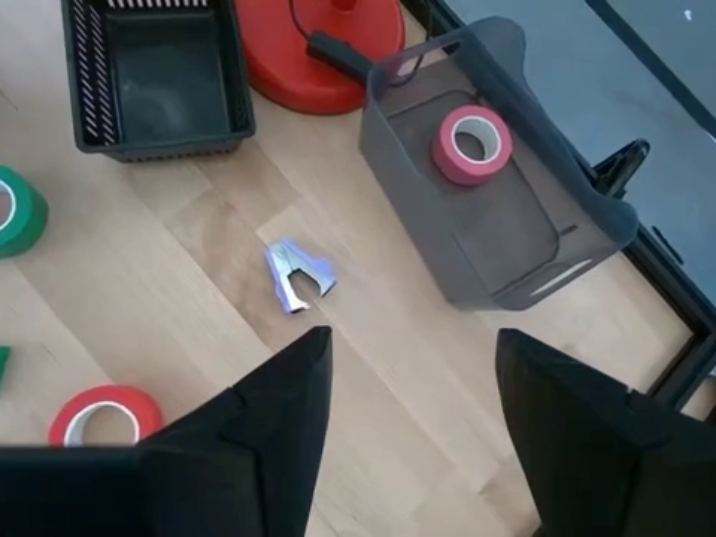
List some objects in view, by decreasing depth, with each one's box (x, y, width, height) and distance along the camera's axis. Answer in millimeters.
gray plastic bin: [361, 18, 277, 292], 415 mm
red tape roll: [431, 106, 82, 80], 403 mm
black plastic basket: [63, 0, 192, 161], 380 mm
red round base: [236, 0, 168, 115], 376 mm
purple staple remover: [266, 239, 70, 74], 359 mm
red tape roll: [48, 385, 115, 61], 297 mm

